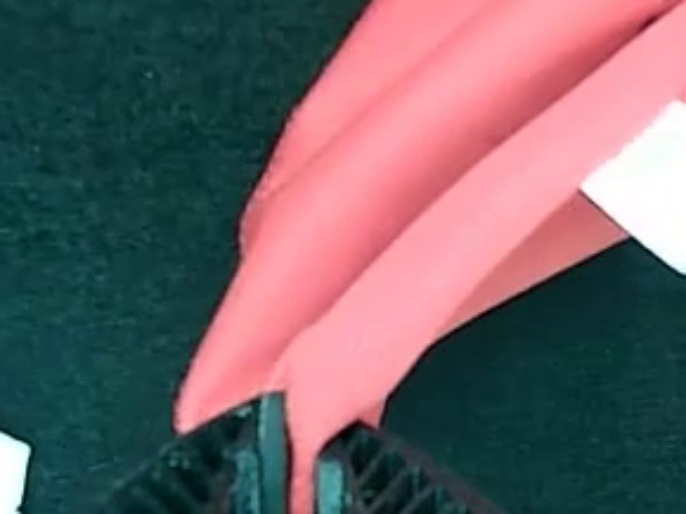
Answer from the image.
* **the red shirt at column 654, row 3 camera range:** 139 mm
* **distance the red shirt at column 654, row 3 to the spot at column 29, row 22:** 86 mm
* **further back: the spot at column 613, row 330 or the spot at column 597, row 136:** the spot at column 613, row 330
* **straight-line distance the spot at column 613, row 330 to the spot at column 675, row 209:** 38 mm
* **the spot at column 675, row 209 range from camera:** 148 mm
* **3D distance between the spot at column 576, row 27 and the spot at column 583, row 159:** 17 mm
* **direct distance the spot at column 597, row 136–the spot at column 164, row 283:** 75 mm
